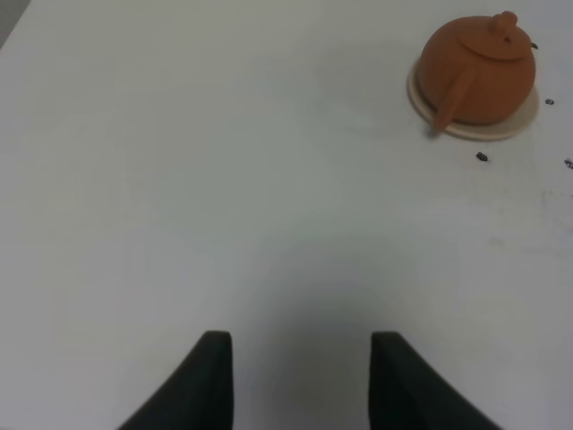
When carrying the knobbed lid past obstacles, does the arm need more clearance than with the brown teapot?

No.

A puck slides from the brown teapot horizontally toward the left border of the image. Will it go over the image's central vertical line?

Yes.

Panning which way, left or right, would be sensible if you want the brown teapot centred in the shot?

Right.

